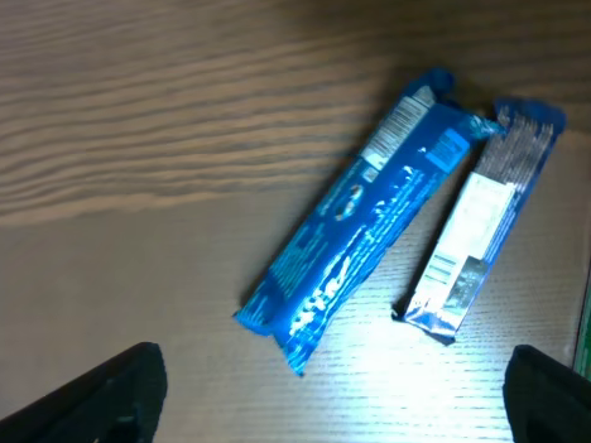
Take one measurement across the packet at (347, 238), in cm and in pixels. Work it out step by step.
Actual size ~ 15.9 cm
Edge pixels: (269, 335), (456, 104)
Size in the image = sqrt((456 - 269)**2 + (335 - 104)**2) = 297 px
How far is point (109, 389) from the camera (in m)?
0.074
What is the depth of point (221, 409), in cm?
28.2
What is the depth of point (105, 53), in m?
0.254
